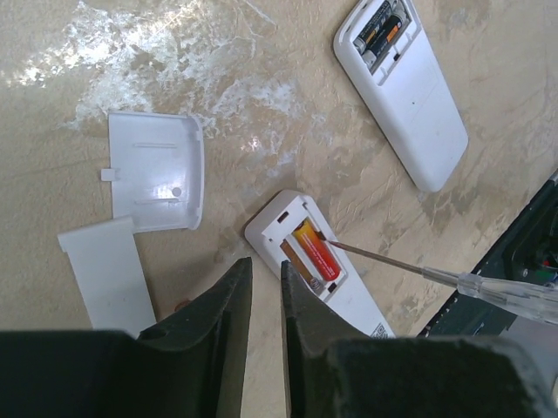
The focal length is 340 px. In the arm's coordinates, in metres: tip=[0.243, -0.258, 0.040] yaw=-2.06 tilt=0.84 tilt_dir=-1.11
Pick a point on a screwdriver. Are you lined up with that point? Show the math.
Screwdriver: pixel (529, 300)
Going straight down, the gripper lands at: (235, 250)
Error right in the image ≈ 0.060 m
Error up in the image ≈ -0.001 m
Image right, in the arm's axes = (cos(yaw), sin(yaw)) = (cos(-2.06), sin(-2.06)) = (-0.470, -0.883)
Image up, in the arm's axes = (-sin(yaw), cos(yaw)) = (0.883, -0.470)
Move = error right * image right + error up * image up = 0.060 * (-0.470, -0.883) + (-0.001) * (0.883, -0.470) = (-0.029, -0.053) m
New position = tip + move = (0.243, -0.258) + (-0.029, -0.053) = (0.214, -0.311) m
Length of the move = sqrt((-0.029)^2 + (-0.053)^2) = 0.060 m
Lined up (within 0.02 m)? 0.060 >= 0.02, so no
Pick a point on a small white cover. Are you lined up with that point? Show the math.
Small white cover: pixel (155, 171)
Going straight down, the gripper lands at: (235, 250)
Error right in the image ≈ -0.038 m
Error up in the image ≈ 0.041 m
Image right, in the arm's axes = (cos(yaw), sin(yaw)) = (cos(-2.06), sin(-2.06)) = (-0.470, -0.883)
Image up, in the arm's axes = (-sin(yaw), cos(yaw)) = (0.883, -0.470)
Move = error right * image right + error up * image up = -0.038 * (-0.470, -0.883) + 0.041 * (0.883, -0.470) = (0.054, 0.014) m
New position = tip + move = (0.243, -0.258) + (0.054, 0.014) = (0.297, -0.244) m
Length of the move = sqrt(0.054^2 + 0.014^2) = 0.056 m
Lined up (within 0.02 m)? 0.056 >= 0.02, so no
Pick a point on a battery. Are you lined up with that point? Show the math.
Battery: pixel (320, 256)
Going straight down, the gripper lands at: (235, 250)
Error right in the image ≈ 0.039 m
Error up in the image ≈ -0.005 m
Image right, in the arm's axes = (cos(yaw), sin(yaw)) = (cos(-2.06), sin(-2.06)) = (-0.470, -0.883)
Image up, in the arm's axes = (-sin(yaw), cos(yaw)) = (0.883, -0.470)
Move = error right * image right + error up * image up = 0.039 * (-0.470, -0.883) + (-0.005) * (0.883, -0.470) = (-0.023, -0.032) m
New position = tip + move = (0.243, -0.258) + (-0.023, -0.032) = (0.220, -0.290) m
Length of the move = sqrt((-0.023)^2 + (-0.032)^2) = 0.039 m
Lined up (within 0.02 m)? 0.039 >= 0.02, so no
